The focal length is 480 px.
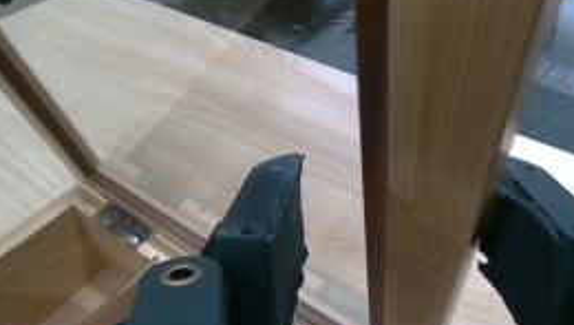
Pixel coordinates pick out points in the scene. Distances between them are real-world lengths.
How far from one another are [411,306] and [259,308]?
74 millimetres

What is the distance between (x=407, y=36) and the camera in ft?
0.212

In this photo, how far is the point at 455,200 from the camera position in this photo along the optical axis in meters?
0.082

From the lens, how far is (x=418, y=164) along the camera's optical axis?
0.266 feet

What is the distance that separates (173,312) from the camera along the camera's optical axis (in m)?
0.063

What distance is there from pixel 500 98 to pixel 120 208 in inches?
10.27

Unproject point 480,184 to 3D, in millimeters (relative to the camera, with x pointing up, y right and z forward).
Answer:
(-4, 32, 76)

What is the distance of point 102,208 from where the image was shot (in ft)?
0.956

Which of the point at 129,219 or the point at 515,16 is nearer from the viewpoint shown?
the point at 515,16

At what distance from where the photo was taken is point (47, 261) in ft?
0.983

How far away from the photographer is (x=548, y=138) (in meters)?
1.340

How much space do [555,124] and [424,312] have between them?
58.34 inches

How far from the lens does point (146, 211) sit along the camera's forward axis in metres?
0.286

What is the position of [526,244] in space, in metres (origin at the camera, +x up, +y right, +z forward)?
(-0.014, 0.041, 0.078)

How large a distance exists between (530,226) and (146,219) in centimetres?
23.8

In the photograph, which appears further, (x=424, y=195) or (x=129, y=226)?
(x=129, y=226)

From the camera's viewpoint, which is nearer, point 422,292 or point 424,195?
point 424,195

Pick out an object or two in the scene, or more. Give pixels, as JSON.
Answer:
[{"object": "glass pane", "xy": [219, 65]}]
